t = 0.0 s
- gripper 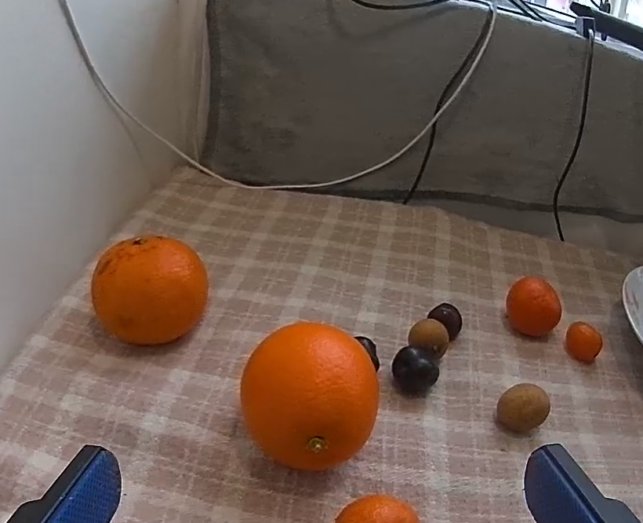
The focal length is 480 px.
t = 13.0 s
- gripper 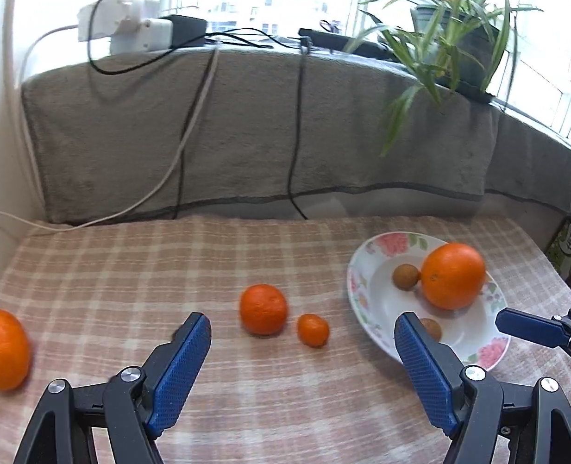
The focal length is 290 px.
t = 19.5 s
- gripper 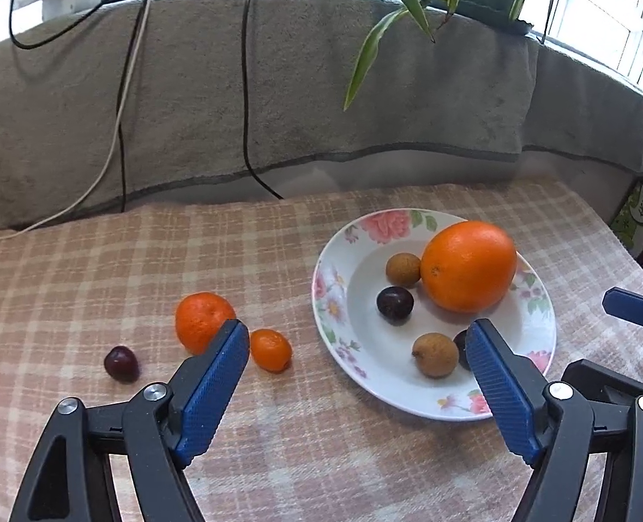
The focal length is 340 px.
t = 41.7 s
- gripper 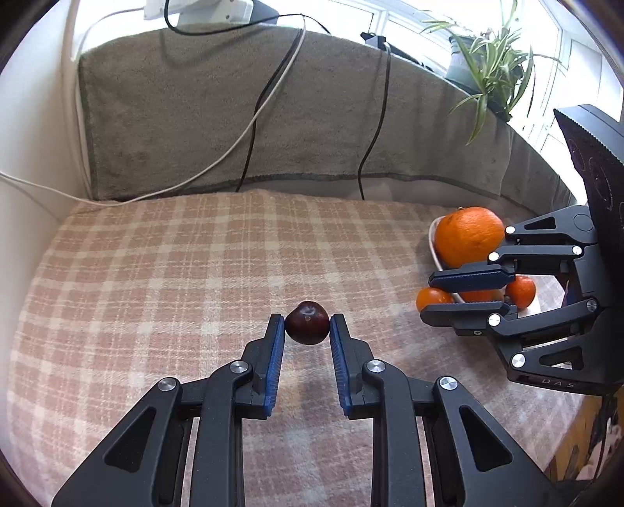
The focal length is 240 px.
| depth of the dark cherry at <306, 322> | 11.6 cm |
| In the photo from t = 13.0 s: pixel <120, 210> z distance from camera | 33.4 cm |
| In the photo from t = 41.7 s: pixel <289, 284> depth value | 18.7 cm |
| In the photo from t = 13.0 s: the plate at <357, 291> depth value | 23.2 cm |
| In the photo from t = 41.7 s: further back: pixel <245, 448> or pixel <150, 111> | pixel <150, 111> |
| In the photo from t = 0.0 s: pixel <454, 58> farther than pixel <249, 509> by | 19.1 cm |
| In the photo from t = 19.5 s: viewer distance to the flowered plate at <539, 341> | 19.5 cm |
